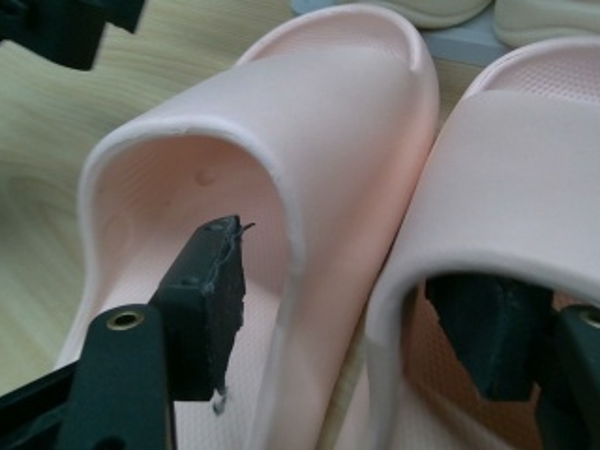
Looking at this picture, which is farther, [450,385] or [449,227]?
[450,385]

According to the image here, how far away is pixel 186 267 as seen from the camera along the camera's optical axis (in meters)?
0.081

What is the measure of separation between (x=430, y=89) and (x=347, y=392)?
0.121 metres

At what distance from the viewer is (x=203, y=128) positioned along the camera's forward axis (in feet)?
0.302

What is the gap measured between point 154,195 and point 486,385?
0.429 feet

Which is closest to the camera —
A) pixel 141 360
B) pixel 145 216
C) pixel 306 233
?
pixel 141 360

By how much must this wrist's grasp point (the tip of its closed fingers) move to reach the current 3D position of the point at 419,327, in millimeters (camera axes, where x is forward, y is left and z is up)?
(16, -28, -24)

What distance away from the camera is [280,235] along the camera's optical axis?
6.85 inches

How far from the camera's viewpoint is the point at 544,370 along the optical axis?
7.0cm

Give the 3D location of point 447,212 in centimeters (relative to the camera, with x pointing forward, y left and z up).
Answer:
(8.4, -3.0, 0.3)

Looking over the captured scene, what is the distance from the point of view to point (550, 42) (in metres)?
0.146

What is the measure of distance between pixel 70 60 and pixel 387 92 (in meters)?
0.104

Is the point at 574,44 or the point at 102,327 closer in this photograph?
the point at 102,327

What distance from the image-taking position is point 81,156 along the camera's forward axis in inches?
9.47

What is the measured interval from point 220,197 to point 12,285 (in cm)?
11.9

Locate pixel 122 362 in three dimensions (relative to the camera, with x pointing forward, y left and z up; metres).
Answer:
(0.061, 0.027, -0.021)

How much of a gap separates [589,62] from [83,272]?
22.8 cm

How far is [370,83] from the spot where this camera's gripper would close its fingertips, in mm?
64

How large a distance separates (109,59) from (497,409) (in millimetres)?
315

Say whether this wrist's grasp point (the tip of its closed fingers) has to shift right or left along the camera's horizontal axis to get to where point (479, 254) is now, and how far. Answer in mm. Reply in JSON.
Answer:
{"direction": "right", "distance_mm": 23}

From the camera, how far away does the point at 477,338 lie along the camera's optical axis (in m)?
0.078

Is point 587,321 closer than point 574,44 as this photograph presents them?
Yes

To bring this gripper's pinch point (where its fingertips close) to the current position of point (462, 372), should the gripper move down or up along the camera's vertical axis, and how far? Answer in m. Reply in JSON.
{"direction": "down", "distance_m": 0.038}

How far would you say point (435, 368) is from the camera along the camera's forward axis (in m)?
0.127

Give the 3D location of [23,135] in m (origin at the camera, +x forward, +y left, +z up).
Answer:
(0.270, 0.184, 0.059)

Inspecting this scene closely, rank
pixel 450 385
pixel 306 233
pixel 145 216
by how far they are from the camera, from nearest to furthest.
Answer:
pixel 306 233
pixel 450 385
pixel 145 216

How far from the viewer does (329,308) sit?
104 millimetres
